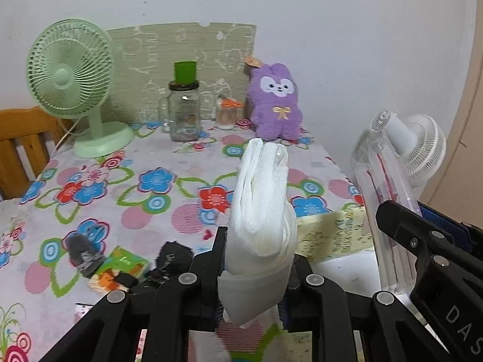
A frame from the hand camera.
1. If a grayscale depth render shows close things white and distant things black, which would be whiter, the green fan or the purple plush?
The green fan
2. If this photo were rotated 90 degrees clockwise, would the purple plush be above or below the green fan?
Below
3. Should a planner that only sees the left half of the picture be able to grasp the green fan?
Yes
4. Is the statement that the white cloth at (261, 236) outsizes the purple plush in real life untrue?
Yes
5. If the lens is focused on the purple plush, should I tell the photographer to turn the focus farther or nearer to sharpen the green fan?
Nearer
